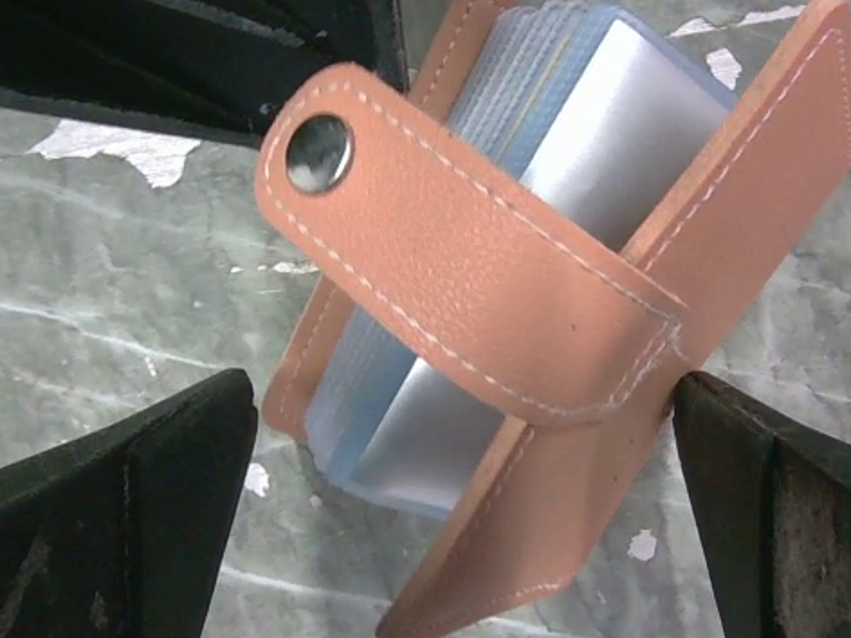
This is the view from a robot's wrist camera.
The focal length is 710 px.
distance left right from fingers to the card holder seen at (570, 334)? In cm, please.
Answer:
right: 1.3 centimetres
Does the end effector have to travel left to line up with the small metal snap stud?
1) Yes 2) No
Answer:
1
